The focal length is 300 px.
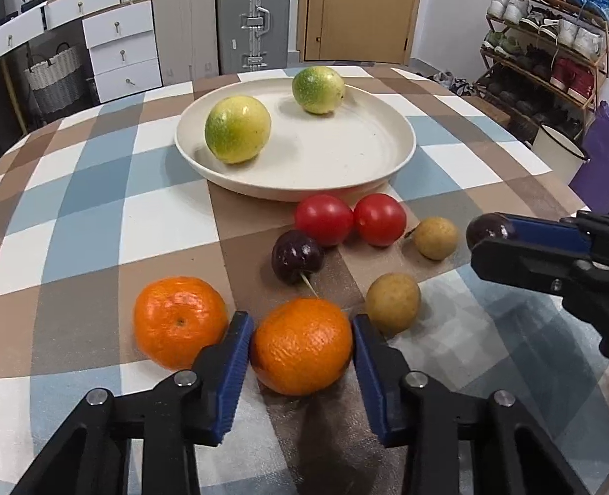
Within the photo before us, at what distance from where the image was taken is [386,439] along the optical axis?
64 mm

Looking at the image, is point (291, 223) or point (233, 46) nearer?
point (291, 223)

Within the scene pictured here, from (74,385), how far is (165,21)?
1.661 metres

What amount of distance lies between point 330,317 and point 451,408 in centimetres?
5.7

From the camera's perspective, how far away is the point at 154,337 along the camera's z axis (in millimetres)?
124

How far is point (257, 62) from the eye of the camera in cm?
143.9

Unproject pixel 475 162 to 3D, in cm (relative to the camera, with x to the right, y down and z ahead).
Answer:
(19.4, -9.5, 29.4)

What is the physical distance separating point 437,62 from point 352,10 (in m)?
0.832

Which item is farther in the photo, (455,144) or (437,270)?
(455,144)

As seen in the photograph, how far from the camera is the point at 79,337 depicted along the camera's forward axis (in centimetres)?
14.7

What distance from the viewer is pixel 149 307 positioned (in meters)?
0.128

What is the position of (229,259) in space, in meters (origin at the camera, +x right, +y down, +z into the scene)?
(-0.049, 0.008, 0.197)

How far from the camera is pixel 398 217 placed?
0.193 m

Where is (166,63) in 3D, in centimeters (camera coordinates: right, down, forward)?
(-73.9, -98.5, 128.4)

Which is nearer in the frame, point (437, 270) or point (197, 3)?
point (437, 270)

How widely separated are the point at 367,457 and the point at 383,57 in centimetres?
274.7

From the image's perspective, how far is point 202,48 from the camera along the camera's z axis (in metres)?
1.298

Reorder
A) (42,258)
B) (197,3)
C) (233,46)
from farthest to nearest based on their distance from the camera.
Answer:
(233,46), (197,3), (42,258)

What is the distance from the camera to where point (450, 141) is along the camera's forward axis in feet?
1.053

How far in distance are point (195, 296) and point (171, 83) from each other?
1706 mm

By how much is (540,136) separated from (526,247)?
1428 millimetres

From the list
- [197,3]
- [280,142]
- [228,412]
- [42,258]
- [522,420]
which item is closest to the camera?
[522,420]

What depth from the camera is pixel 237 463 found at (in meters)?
0.117
